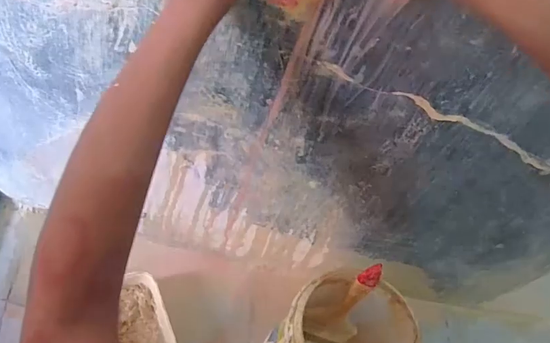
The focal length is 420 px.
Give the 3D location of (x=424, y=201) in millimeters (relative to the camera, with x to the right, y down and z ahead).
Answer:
(201, 39, 537)

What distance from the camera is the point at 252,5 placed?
0.359m

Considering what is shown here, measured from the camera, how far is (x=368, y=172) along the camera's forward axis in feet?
1.660

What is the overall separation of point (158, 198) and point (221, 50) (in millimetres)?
271

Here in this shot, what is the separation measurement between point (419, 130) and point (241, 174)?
0.738 ft

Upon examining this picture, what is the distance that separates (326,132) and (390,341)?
0.320 meters

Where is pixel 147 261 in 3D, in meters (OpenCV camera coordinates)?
(-0.229, 0.153, 0.704)

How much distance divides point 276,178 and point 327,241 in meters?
0.162

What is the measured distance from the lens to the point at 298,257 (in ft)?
2.226

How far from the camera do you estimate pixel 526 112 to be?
1.331 feet

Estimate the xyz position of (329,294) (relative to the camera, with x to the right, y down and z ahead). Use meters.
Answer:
(0.076, 0.177, 0.579)

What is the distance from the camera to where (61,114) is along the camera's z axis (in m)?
0.469

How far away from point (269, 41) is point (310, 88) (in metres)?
0.069

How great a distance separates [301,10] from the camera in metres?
0.357

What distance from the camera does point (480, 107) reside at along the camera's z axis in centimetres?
41.2

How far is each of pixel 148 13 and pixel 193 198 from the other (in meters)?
0.283

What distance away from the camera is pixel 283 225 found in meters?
0.609

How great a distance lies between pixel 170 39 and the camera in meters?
0.262
